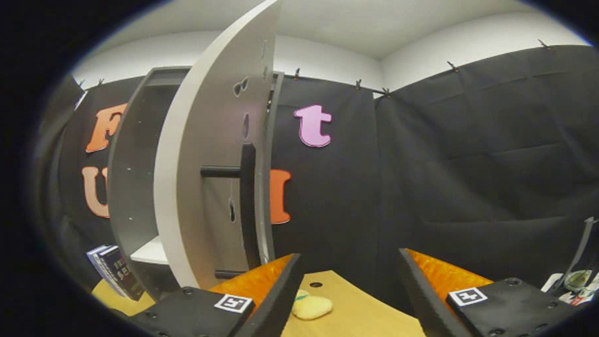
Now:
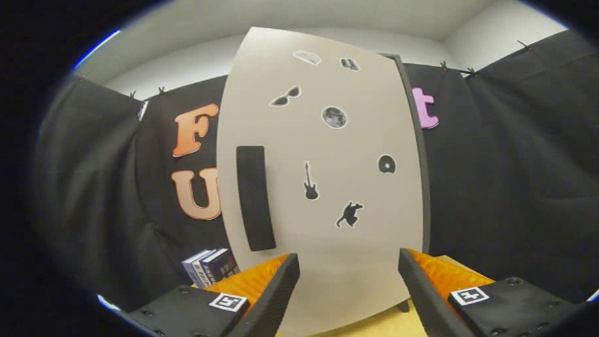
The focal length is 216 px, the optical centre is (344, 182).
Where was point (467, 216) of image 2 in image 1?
[349, 235]
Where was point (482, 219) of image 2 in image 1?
[366, 239]
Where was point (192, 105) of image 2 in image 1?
[115, 101]
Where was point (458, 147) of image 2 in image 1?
[344, 167]
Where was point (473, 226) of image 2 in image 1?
[356, 245]
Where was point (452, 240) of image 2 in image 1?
[335, 259]
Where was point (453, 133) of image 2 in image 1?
[342, 153]
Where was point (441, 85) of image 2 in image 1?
[345, 104]
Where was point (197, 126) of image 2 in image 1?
[110, 124]
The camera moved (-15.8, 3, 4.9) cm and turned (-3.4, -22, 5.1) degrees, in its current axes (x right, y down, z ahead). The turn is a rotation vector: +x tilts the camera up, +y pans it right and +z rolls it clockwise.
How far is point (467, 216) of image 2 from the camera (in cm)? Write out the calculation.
Match in image 1: (349, 235)
Lens distortion: too large to triangulate
Depth by eye: about 91.1 cm
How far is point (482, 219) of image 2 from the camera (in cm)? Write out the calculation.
Match in image 1: (366, 239)
Lens distortion: too large to triangulate
Depth by eye: about 91.6 cm
